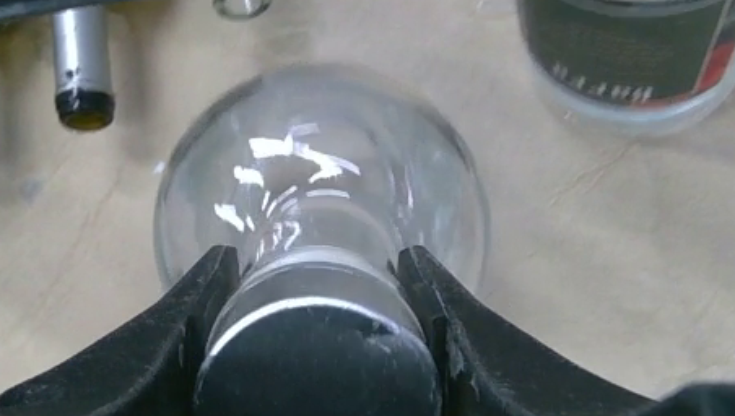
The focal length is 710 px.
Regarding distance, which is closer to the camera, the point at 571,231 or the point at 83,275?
the point at 571,231

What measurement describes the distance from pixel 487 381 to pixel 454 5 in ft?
0.97

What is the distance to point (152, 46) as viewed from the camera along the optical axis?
0.40 meters

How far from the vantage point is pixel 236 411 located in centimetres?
9.3

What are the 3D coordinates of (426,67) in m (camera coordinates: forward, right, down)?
(0.345, 0.028, -0.068)

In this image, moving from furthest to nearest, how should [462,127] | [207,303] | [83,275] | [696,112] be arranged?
1. [83,275]
2. [462,127]
3. [696,112]
4. [207,303]

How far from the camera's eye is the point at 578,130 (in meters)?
0.32

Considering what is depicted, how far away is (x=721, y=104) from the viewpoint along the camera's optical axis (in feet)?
0.99

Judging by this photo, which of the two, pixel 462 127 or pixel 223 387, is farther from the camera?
pixel 462 127

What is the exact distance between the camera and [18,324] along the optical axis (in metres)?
0.37

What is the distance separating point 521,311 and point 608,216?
54 millimetres

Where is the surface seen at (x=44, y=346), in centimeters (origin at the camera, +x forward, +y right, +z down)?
(36.0, -16.9, 7.3)

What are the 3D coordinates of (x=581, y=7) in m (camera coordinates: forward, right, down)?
(0.222, 0.066, -0.063)

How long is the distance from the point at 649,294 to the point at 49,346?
289 millimetres

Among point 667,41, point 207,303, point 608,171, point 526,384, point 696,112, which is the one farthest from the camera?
point 608,171

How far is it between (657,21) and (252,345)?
17.6 cm

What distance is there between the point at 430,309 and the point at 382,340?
1.9 cm

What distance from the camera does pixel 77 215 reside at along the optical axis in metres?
0.38

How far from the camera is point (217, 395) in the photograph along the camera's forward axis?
0.09 meters

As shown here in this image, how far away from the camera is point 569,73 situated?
271mm

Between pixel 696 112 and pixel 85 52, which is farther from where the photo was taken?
pixel 85 52

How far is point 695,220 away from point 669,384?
0.07 metres

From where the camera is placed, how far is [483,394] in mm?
76
